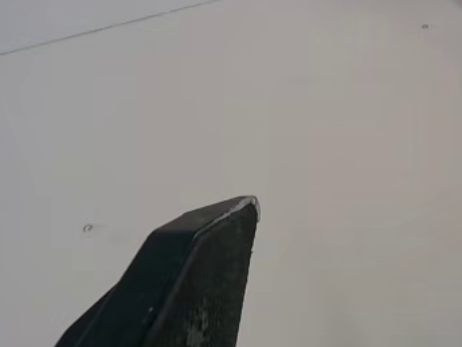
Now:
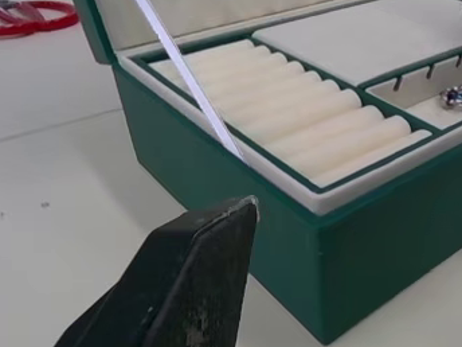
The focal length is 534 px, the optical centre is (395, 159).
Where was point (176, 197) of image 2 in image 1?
out of view
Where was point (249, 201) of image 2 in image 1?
on the gripper
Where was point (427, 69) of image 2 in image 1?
out of view
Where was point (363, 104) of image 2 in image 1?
out of view
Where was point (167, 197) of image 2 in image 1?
out of view
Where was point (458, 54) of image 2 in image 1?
out of view
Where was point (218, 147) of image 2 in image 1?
out of view
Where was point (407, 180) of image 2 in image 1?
out of view
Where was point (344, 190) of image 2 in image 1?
out of view
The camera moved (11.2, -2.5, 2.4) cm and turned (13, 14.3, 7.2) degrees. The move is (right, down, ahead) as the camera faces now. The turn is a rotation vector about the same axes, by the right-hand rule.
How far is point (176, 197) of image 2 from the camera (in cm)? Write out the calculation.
Match in image 1: out of view, so can't triangulate
Depth ≈ 26.4 cm
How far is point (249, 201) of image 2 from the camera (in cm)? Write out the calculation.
Match in image 1: it moves with the camera, so can't triangulate
Depth ≈ 9.9 cm
